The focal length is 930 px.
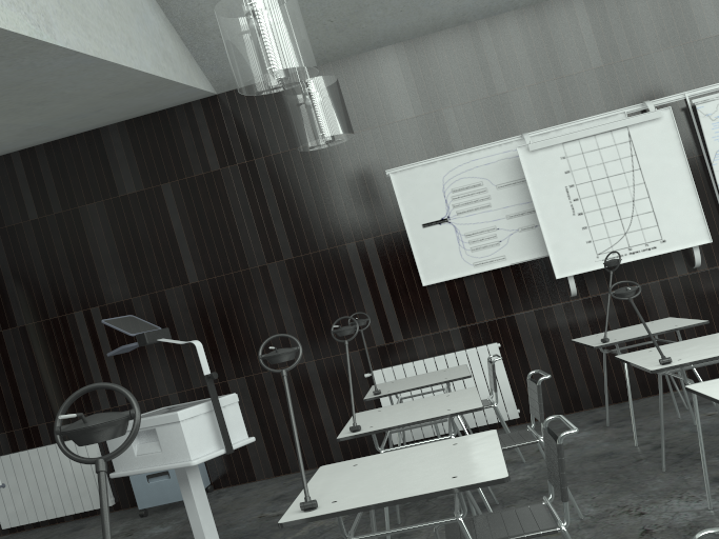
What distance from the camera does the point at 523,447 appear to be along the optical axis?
6.61 metres

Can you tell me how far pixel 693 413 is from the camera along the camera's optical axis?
6053mm

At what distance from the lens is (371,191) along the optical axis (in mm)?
7770

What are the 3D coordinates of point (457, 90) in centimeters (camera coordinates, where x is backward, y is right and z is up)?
(-775, 79, 146)

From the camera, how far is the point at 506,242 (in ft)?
25.0

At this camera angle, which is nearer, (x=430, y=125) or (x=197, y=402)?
(x=197, y=402)

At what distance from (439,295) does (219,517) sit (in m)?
2.53

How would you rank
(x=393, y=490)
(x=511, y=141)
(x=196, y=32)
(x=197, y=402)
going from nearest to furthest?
(x=393, y=490)
(x=197, y=402)
(x=196, y=32)
(x=511, y=141)

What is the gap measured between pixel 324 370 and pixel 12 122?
3.16m

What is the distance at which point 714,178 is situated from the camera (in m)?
7.54

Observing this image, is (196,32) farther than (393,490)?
Yes

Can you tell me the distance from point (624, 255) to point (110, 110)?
409cm

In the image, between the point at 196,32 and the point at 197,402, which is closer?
the point at 197,402

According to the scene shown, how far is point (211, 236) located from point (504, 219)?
2439mm

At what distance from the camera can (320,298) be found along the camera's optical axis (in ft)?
25.5

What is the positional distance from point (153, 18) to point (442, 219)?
279 centimetres

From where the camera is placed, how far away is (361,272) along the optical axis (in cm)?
775

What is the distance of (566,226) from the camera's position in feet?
24.3

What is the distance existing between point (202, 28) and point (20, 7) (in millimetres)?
3264

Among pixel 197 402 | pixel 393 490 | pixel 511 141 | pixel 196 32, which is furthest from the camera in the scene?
pixel 511 141

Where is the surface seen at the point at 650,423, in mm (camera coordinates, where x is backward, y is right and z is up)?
(-6449, 1967, -1050)

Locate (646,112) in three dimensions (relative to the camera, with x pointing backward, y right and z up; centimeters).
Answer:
(-761, 227, 124)

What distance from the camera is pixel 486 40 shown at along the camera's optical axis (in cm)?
776
